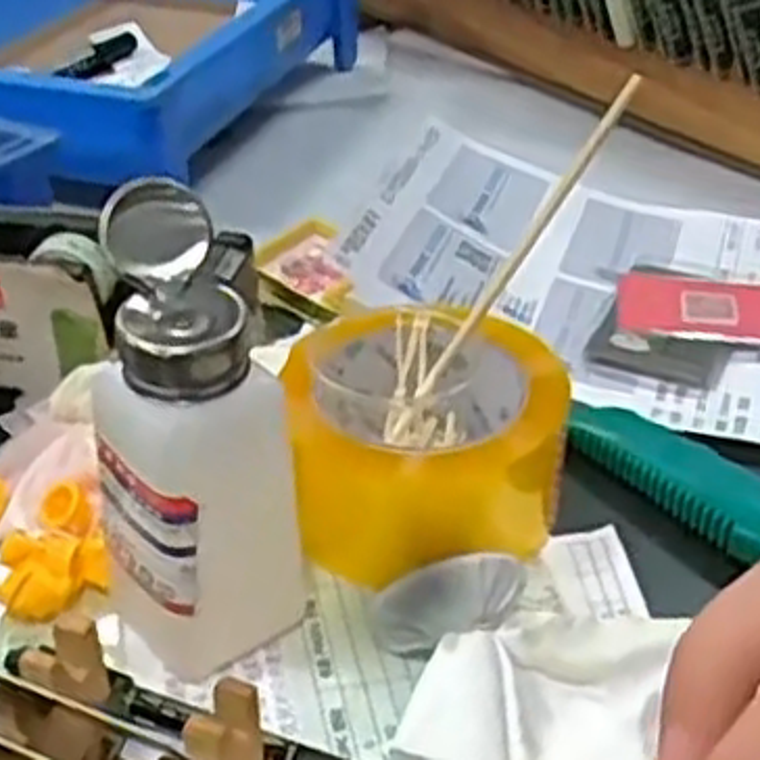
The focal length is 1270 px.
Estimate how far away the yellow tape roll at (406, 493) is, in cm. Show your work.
Edge pixels: (286, 411), (570, 411)
Real size ≈ 10.9 cm
Size in the image = 570 - 286 = 284 px
Distance = focal length * real size / size in the image = 1270 * 10.9 / 284 = 48.7 cm
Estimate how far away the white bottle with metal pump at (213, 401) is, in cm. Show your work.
Edge pixels: (162, 178), (220, 672)
Real size ≈ 16.0 cm
Size in the image = sqrt((220 - 162)^2 + (672 - 178)^2) = 497 px
Distance = focal length * real size / size in the image = 1270 * 16.0 / 497 = 40.9 cm
